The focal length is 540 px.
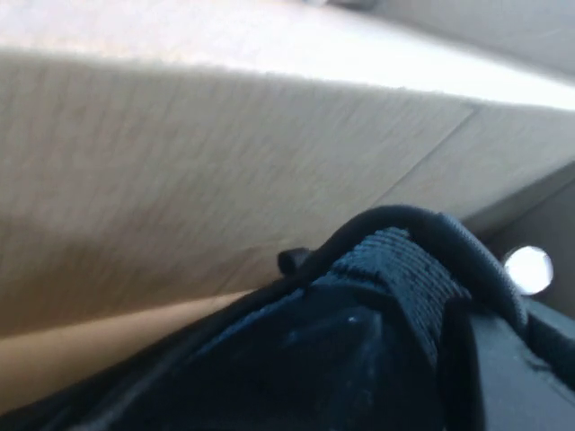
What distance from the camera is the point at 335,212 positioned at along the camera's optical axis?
20.4cm

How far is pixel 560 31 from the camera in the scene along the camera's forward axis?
281mm

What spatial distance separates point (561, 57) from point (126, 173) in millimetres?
246

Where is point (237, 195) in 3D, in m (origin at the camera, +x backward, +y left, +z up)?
(-0.165, 0.014, 0.010)

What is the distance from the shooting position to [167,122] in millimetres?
124

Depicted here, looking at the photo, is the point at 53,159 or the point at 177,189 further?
the point at 177,189

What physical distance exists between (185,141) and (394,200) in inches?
4.31

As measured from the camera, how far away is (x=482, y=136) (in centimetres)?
19.9

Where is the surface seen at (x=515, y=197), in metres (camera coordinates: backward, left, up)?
(-0.278, -0.117, 0.015)

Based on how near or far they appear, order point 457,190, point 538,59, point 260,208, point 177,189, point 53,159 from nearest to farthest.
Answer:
1. point 53,159
2. point 177,189
3. point 260,208
4. point 457,190
5. point 538,59

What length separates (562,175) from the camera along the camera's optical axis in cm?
27.1

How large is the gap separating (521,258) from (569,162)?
6.3 cm

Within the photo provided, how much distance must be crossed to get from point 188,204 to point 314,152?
4.0 cm

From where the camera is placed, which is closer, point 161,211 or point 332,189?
point 161,211

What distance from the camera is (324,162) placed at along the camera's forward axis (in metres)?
0.17

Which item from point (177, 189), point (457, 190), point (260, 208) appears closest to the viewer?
point (177, 189)

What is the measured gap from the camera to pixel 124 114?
11.6cm

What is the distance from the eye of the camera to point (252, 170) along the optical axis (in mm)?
155

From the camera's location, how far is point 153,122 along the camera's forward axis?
122 mm

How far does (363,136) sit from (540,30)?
0.18m

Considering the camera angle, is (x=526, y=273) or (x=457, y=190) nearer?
(x=457, y=190)

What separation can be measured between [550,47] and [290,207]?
19.1cm

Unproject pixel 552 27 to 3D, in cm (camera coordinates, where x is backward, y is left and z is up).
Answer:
(-28.4, -13.8, 10.4)
